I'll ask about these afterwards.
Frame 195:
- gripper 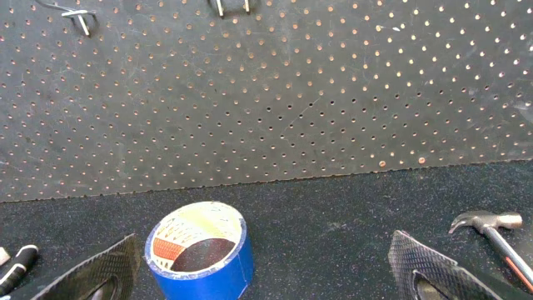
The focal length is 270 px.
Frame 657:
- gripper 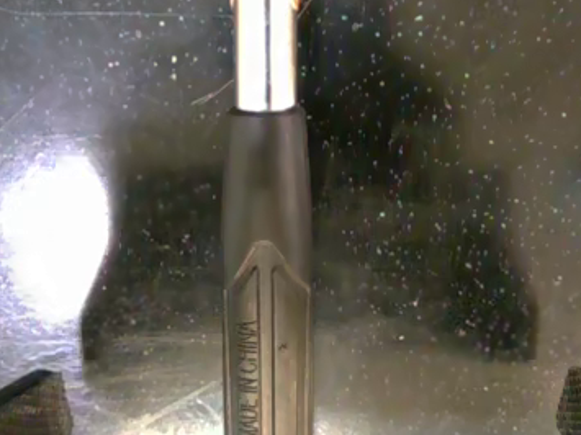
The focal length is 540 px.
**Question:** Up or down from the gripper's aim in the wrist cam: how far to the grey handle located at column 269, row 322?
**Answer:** Up 0.011 metres.

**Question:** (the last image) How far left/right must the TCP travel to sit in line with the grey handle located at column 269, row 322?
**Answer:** Left 0.009 metres.

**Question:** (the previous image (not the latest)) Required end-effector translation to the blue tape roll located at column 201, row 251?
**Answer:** Left 0.071 metres, then down 0.155 metres, then forward 0.130 metres.

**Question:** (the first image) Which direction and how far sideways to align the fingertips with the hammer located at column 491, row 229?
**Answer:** Right 0.211 metres.

